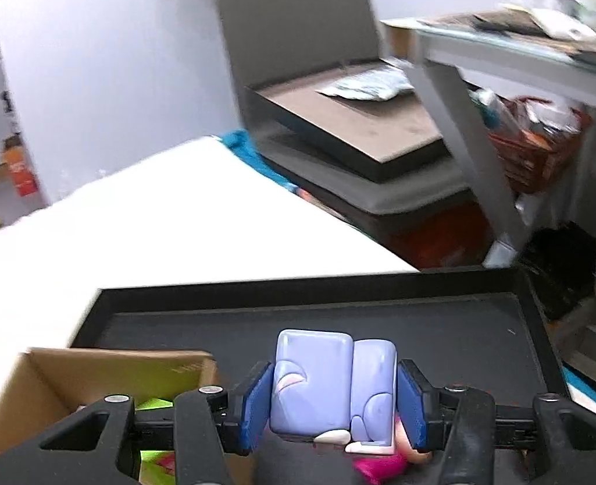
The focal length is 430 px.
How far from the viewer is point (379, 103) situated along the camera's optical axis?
0.801 m

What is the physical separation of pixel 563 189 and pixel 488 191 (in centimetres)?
29.9

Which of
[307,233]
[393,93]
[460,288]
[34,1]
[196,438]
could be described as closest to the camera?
[196,438]

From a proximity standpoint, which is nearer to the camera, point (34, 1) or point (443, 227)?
point (443, 227)

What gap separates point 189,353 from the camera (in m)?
0.239

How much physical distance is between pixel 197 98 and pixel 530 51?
1581mm

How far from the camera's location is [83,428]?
0.256ft

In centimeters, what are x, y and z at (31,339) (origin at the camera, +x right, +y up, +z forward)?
(-30.6, -10.4, 41.9)

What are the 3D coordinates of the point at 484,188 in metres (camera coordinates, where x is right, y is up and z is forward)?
(0.244, 0.073, 0.534)

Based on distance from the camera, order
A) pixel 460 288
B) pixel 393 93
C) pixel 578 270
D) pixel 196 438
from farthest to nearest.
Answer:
pixel 393 93 > pixel 578 270 > pixel 460 288 > pixel 196 438

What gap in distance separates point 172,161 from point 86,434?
702mm

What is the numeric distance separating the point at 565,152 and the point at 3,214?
2269mm

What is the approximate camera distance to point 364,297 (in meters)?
0.381

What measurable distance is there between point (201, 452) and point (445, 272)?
327 millimetres

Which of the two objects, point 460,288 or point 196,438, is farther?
point 460,288

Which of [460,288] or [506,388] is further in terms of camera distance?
[460,288]

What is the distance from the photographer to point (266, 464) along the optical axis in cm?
27.9

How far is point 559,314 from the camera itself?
2.010 feet

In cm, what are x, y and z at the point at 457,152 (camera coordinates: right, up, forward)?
(19.0, 11.1, 49.1)

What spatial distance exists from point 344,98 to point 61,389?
711 millimetres

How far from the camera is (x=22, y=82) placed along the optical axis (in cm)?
127.0

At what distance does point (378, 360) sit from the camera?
0.420 ft

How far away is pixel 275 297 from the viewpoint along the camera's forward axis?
391mm
